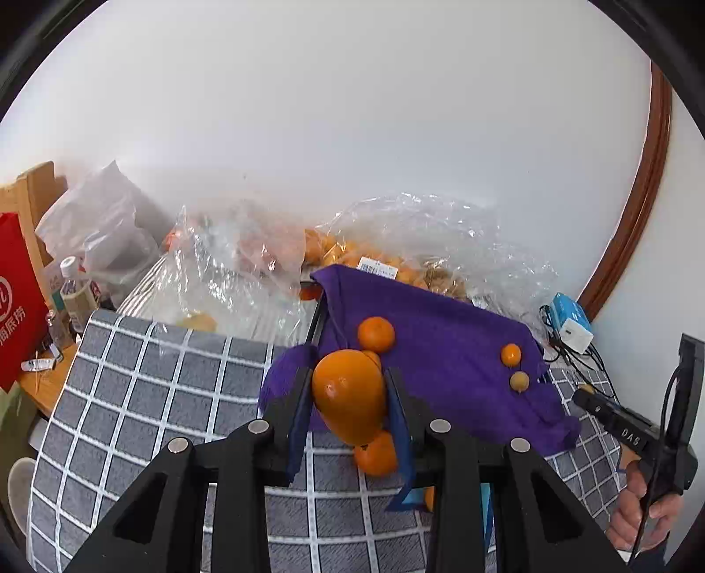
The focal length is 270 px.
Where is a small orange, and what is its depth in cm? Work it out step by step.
Pixel: (375, 331)
Endpoints: (357, 335), (395, 335)
Size in the image = 395 - 357 = 38 px
True size ≈ 4.0 cm
Distance from the camera = focal length * true size / size in the image = 270 * 4.0 / 38 = 28.4 cm
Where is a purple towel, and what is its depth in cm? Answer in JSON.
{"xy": [449, 343], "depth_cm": 34.1}
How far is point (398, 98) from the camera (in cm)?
32.9
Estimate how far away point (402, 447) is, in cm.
7.8
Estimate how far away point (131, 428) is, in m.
0.15
